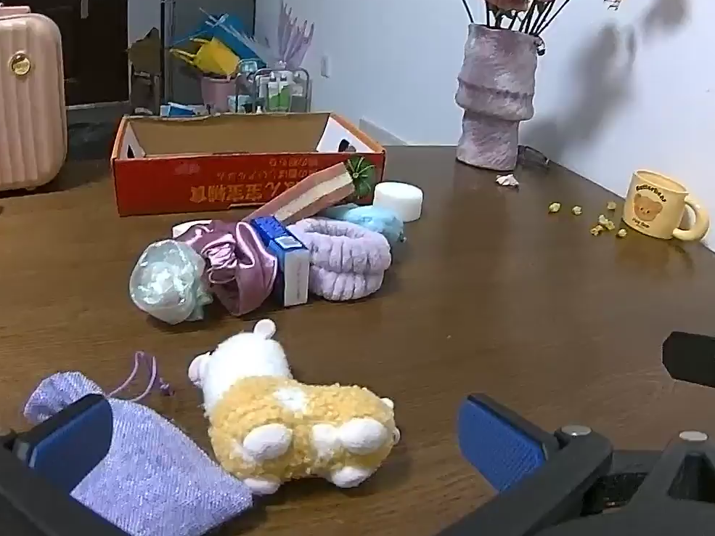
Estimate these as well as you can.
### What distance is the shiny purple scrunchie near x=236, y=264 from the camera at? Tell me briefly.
Looks like 41.3 centimeters.

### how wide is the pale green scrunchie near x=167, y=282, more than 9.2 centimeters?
no

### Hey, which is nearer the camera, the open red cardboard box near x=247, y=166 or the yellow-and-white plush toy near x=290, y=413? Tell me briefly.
That would be the yellow-and-white plush toy.

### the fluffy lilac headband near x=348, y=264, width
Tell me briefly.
My estimate is 7.1 centimeters.

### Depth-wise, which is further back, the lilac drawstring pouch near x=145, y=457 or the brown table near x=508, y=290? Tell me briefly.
the brown table

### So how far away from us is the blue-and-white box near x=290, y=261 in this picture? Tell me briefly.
It's 43.9 centimeters away.

